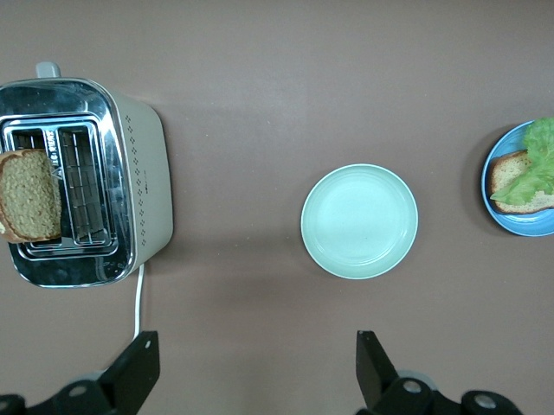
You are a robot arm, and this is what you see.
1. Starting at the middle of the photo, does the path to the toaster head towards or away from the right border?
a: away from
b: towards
a: away from
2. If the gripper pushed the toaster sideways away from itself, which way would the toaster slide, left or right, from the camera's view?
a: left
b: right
a: left
